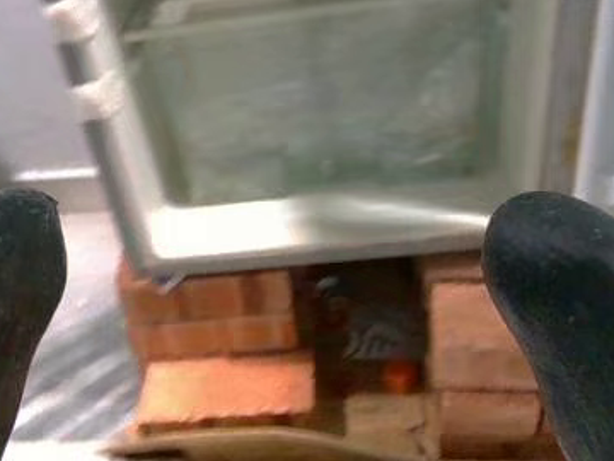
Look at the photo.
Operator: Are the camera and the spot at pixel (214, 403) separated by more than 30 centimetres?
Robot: yes
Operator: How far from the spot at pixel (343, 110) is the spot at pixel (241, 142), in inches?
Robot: ~4.8 inches
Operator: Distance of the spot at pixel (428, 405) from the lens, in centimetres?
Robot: ~82.1 centimetres
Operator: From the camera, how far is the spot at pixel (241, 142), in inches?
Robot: ~30.8 inches
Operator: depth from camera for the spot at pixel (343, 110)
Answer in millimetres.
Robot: ~762 millimetres
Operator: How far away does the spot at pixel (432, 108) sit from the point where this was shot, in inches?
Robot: ~30.0 inches
